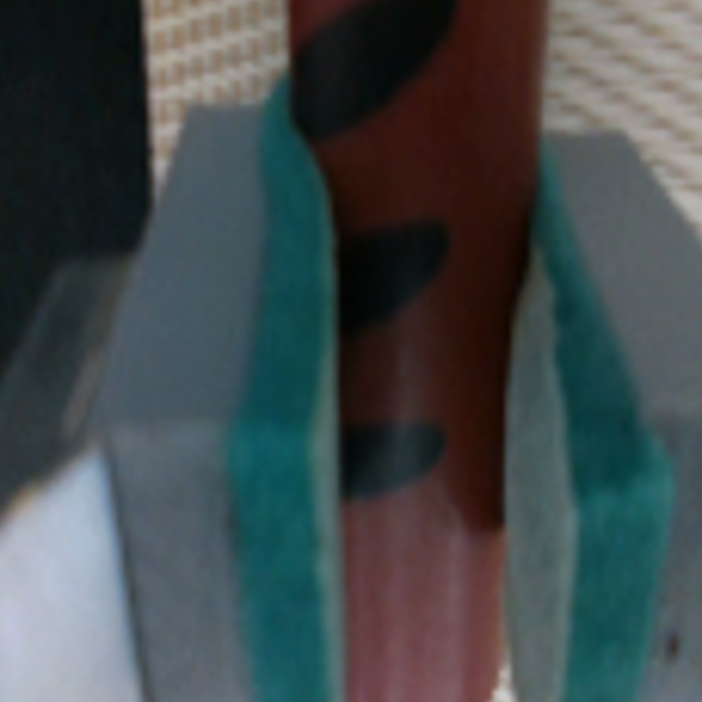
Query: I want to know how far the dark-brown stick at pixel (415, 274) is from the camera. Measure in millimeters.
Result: Close to 66 millimeters.
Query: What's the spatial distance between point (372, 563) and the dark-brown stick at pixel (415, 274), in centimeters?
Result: Just about 2.5 centimeters.
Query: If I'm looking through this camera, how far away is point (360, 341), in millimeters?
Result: Estimated at 69 millimeters.
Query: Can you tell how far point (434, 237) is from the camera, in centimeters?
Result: Estimated at 6.5 centimeters.
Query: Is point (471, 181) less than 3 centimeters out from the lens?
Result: No.
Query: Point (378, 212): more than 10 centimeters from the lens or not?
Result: No.
